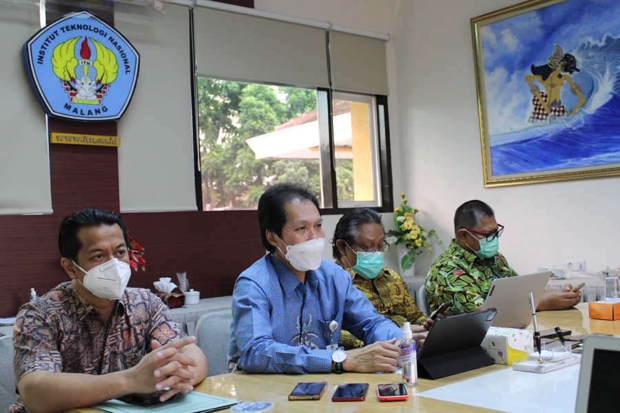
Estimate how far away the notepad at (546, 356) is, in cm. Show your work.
Opposite edges: (528, 354), (570, 357)
Actual size parallel to the image plane ≈ 12.7 cm
Apparent size = √((570 - 528)² + (357 - 354)²) = 42 px
Focal length ≈ 620 px
Distance from the camera = focal length × actual size / apparent size = 620 × 12.7 / 42 = 187.5 cm
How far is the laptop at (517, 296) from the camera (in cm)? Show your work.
Opposite edges: (491, 325), (550, 272)
Actual size parallel to the image plane ≈ 29.8 cm
Apparent size = √((550 - 491)² + (325 - 272)²) = 79 px
Distance from the camera = focal length × actual size / apparent size = 620 × 29.8 / 79 = 233.9 cm
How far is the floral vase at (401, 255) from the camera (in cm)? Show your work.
Opposite edges: (403, 244), (407, 276)
Actual size parallel to the image plane ≈ 28.0 cm
Apparent size = √((407 - 403)² + (276 - 244)²) = 32 px
Distance from the camera = focal length × actual size / apparent size = 620 × 28.0 / 32 = 542.5 cm
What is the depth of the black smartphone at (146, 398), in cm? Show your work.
Opposite edges: (116, 399), (167, 392)
Actual size parallel to the image plane ≈ 13.7 cm
Apparent size = √((167 - 116)² + (399 - 392)²) = 51 px
Distance from the camera = focal length × actual size / apparent size = 620 × 13.7 / 51 = 166.5 cm
